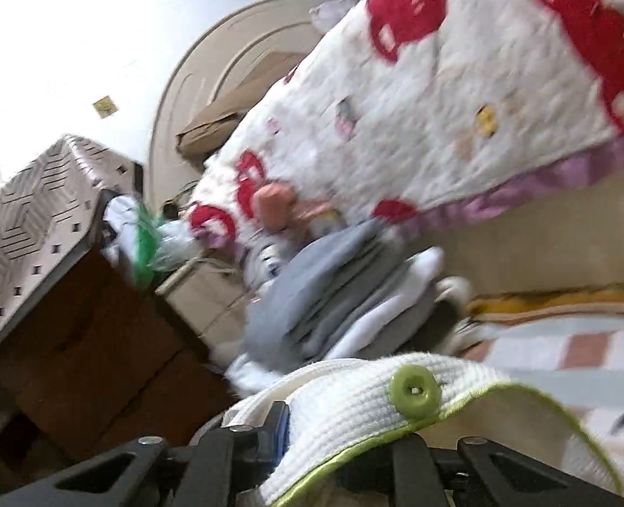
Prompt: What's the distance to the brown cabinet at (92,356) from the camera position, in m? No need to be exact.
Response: 0.69 metres

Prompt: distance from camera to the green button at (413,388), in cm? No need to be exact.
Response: 9 centimetres

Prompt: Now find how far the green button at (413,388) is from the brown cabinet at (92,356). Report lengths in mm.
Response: 759 millimetres

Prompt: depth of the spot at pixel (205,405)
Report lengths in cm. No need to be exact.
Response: 81 centimetres

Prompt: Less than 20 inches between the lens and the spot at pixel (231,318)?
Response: Nope

